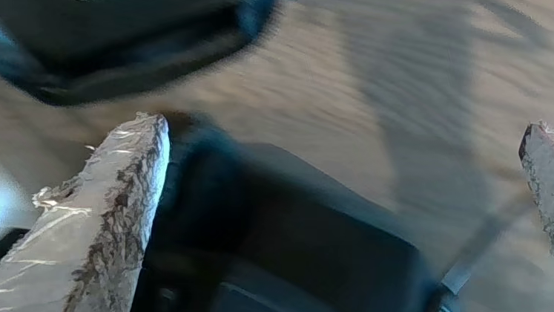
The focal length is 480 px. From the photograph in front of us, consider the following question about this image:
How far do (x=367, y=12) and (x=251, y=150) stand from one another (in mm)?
197

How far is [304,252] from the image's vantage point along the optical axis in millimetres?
434

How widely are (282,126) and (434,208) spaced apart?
17.4 centimetres

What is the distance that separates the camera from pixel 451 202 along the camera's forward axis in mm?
463

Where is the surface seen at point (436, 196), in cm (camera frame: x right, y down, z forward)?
(15.7, 4.0, 46.3)

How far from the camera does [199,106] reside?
1.523ft

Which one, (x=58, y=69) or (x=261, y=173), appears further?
(x=261, y=173)

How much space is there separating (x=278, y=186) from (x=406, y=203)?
0.136 meters

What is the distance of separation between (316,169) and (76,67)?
263 millimetres

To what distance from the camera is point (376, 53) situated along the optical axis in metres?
0.367

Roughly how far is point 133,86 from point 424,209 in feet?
1.061

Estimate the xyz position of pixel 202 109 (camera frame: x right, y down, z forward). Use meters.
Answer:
(-0.070, -0.044, 0.465)

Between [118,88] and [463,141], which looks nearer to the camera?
[118,88]

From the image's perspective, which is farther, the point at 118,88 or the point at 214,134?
the point at 214,134

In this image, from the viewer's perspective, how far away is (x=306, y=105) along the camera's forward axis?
0.424 m

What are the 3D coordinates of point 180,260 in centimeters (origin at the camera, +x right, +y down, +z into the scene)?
(-7.5, 8.2, 37.9)

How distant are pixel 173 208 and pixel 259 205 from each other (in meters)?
0.103

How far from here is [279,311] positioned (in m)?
0.348

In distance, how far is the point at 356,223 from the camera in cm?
47.8

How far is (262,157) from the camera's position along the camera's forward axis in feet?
1.614

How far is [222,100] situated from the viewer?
0.449 meters
